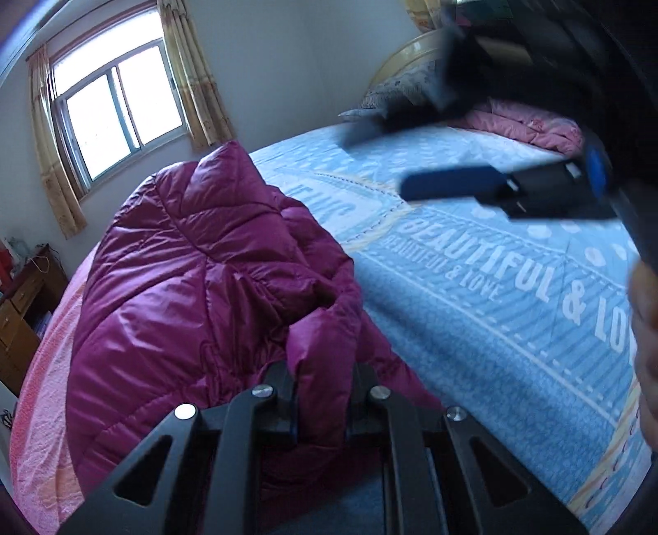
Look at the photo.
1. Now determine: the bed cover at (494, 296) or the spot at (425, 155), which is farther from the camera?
The spot at (425, 155) lies farther out.
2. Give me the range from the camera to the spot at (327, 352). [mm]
I'd say 86 millimeters.
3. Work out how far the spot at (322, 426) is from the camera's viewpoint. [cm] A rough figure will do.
Maybe 8 centimeters.
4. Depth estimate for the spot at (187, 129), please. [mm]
Roughly 1454 millimeters.
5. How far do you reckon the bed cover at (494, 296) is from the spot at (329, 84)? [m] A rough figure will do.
~2.20 meters
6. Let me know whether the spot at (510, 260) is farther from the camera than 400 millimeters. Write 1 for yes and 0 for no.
0
